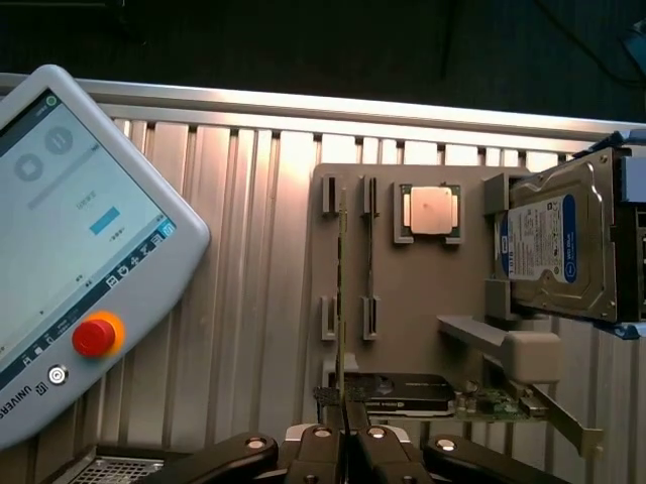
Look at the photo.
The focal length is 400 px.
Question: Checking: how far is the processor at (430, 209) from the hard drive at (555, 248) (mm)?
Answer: 111 mm.

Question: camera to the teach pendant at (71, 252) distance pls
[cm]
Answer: 33.3 cm.

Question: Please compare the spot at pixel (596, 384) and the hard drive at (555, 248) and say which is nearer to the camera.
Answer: The hard drive at (555, 248).

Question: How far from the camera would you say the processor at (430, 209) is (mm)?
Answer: 355 mm.

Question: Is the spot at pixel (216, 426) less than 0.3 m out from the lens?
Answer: Nope.

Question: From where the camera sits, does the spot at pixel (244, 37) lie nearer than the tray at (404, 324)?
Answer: Nope.

